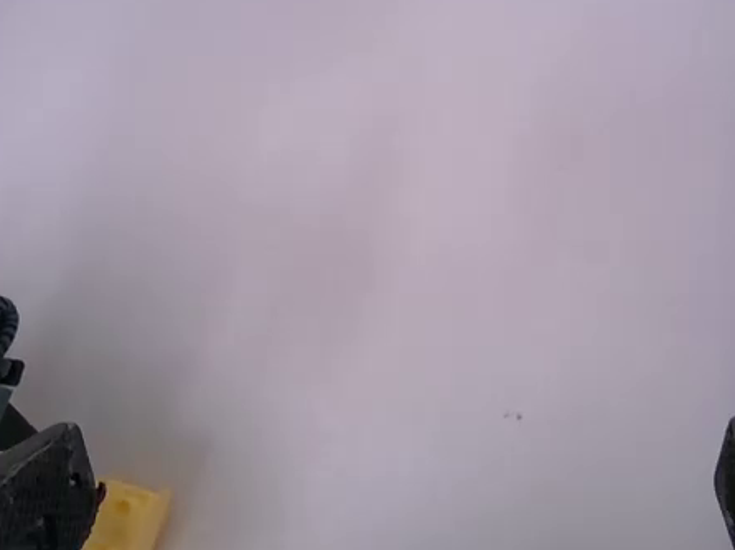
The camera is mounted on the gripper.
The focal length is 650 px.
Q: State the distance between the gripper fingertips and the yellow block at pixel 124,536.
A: 178 millimetres
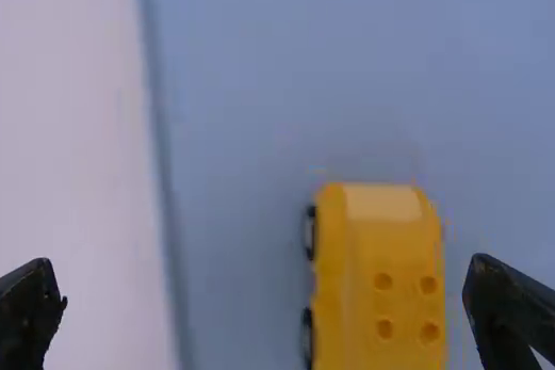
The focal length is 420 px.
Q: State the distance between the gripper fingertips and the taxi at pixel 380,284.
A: 86 millimetres
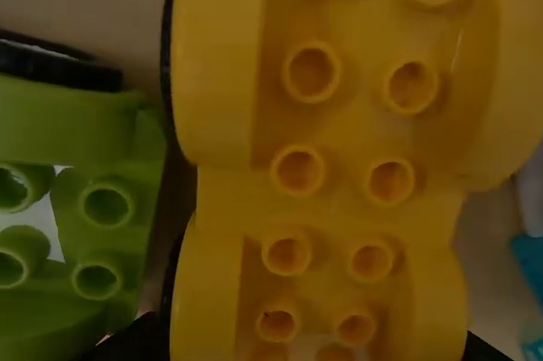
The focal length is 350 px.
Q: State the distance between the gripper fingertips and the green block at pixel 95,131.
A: 68 millimetres
